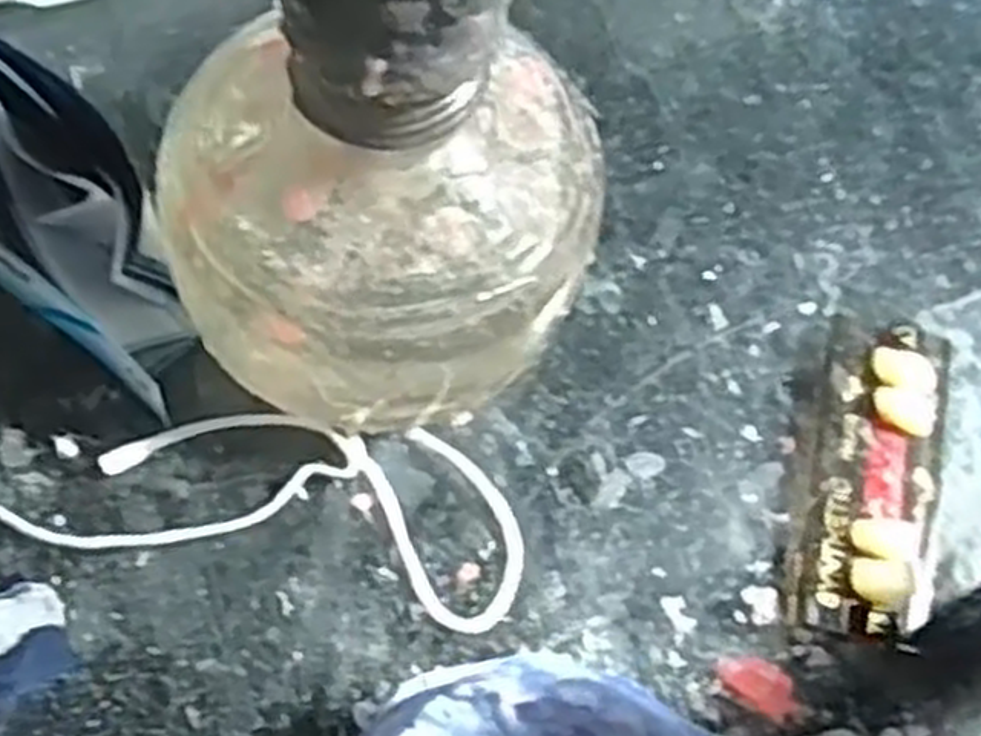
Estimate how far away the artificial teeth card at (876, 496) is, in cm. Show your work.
Endpoints: (881, 324), (854, 639)
Physical span: about 5.7 cm
Span in pixels = sqrt((881 - 854)^2 + (639 - 324)^2) = 316 px
Focal length: about 1180 px
Distance from the camera = focal length * physical span / span in pixels = 1180 * 5.7 / 316 = 21.3 cm
